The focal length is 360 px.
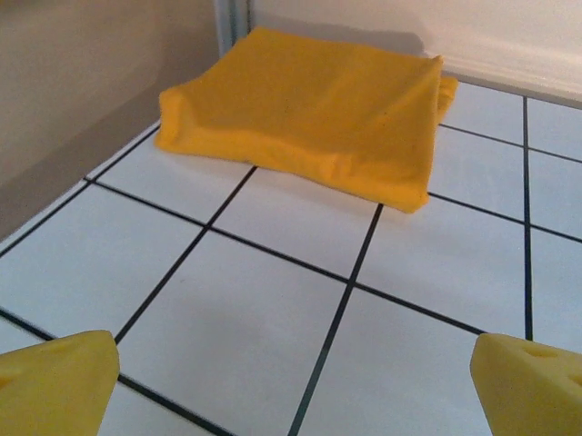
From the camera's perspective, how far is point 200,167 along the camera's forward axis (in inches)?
10.90

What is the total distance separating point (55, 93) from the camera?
0.277 metres

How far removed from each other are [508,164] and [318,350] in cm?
23.0

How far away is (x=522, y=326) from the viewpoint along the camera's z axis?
0.198 m

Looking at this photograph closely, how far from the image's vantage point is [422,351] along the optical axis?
0.612 feet

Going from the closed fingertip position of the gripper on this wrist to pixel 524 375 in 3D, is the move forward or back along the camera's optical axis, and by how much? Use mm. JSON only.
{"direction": "back", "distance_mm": 19}

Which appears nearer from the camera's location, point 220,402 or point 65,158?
point 220,402

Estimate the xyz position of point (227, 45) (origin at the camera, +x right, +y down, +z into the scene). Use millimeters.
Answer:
(-78, -222, 455)

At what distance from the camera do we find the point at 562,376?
2.70 inches

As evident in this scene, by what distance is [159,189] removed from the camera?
0.260 meters

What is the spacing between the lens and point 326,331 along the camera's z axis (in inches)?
7.56

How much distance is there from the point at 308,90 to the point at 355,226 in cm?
13.4

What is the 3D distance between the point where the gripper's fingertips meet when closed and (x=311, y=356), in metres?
0.096

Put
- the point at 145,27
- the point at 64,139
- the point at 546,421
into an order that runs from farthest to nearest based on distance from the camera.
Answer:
1. the point at 145,27
2. the point at 64,139
3. the point at 546,421

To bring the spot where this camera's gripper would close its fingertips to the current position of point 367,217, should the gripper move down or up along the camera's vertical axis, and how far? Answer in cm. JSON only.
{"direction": "up", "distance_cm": 3.6}

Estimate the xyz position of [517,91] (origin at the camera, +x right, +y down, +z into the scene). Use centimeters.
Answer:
(24.6, -13.9, 38.3)

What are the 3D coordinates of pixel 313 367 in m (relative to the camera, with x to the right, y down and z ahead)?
(0.012, 0.073, 0.179)

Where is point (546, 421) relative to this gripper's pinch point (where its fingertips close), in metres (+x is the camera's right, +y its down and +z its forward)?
(0.047, 0.004, -0.027)

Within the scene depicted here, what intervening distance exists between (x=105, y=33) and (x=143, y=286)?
0.755ft

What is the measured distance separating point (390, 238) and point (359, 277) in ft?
0.130

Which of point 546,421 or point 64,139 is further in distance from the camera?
point 64,139

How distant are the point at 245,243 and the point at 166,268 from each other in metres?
0.049

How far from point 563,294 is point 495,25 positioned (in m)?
0.286

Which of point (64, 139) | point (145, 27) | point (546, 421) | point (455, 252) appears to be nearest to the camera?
point (546, 421)

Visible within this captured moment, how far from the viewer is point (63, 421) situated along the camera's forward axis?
0.074 metres

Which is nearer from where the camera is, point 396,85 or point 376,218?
point 376,218

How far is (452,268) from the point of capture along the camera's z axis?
22.3 centimetres
